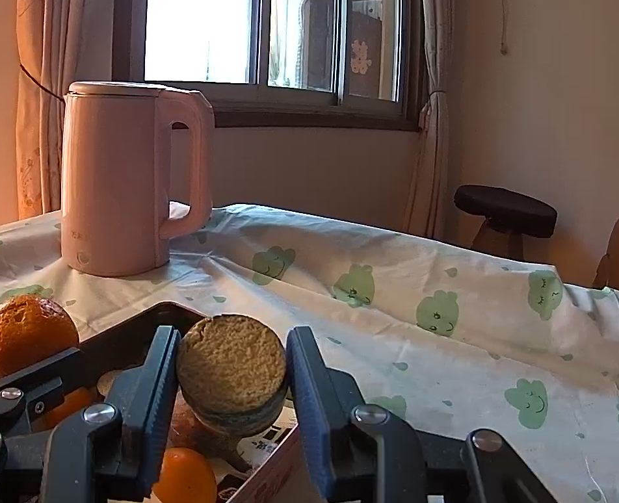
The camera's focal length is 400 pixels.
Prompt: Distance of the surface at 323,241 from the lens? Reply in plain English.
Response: The surface at 323,241 sits about 1.5 ft away.

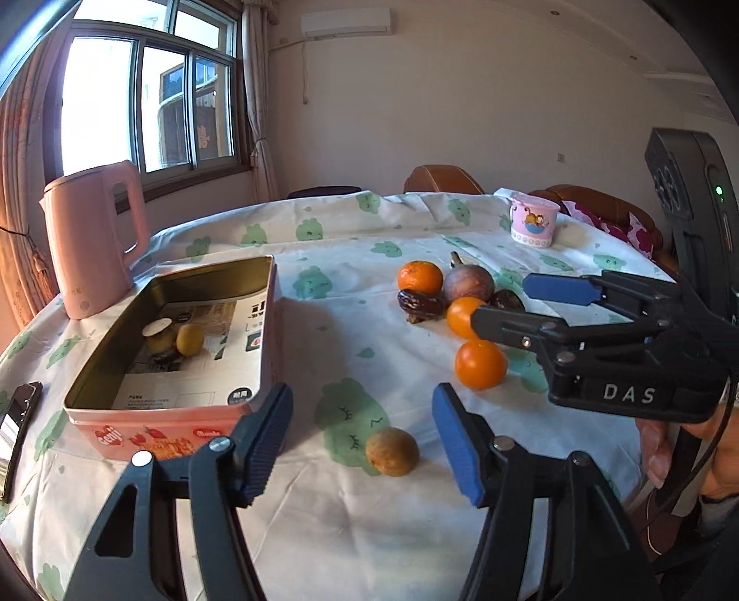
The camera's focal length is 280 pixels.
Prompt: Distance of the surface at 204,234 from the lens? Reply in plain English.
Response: The surface at 204,234 sits about 1.3 ft away.

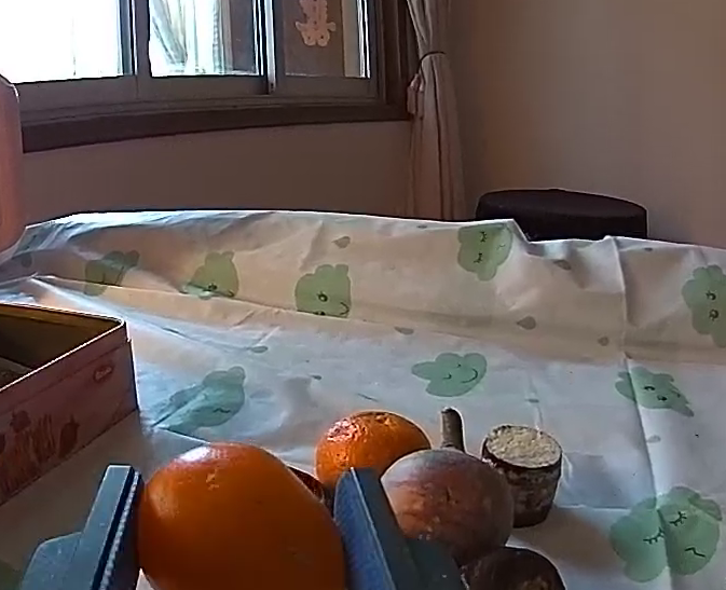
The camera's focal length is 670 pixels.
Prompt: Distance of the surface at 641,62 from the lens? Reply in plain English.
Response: The surface at 641,62 sits about 7.3 ft away.

